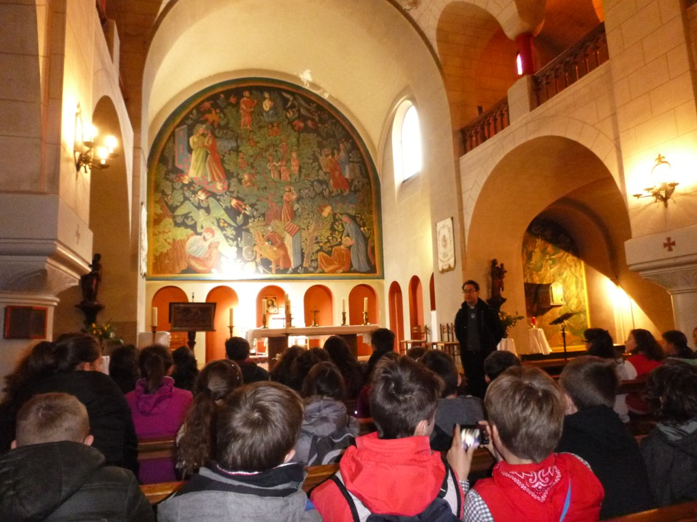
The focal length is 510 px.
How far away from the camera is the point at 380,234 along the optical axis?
15945 millimetres

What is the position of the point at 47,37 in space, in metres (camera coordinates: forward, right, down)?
(4.05, -2.40, -1.79)

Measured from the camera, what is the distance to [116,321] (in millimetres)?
8078

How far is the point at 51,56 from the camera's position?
13.3 feet

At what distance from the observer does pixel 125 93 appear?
330 inches

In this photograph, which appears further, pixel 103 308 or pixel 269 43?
pixel 269 43

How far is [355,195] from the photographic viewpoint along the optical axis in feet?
52.5

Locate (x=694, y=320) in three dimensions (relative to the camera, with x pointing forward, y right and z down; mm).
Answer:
(5402, 3697, 636)

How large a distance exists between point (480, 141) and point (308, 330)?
5.03 meters

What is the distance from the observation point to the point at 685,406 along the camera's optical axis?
201 cm

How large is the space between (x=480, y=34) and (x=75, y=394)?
34.6ft

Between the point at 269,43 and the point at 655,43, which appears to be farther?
the point at 269,43

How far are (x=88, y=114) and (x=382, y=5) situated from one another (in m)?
8.05

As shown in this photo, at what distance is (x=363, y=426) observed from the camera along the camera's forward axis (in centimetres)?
320

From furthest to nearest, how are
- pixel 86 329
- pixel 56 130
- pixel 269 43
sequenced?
pixel 269 43 > pixel 86 329 > pixel 56 130

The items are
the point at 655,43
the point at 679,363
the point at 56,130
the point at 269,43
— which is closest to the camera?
the point at 679,363

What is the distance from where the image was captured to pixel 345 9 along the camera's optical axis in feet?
38.8

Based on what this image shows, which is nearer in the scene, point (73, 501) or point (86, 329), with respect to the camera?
point (73, 501)

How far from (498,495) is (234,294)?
542 inches

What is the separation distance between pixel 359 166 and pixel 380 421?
49.0 ft

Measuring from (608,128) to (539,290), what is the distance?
609 centimetres

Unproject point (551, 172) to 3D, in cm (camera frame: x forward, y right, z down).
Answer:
(908, 365, -158)

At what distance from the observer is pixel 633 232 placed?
19.5ft
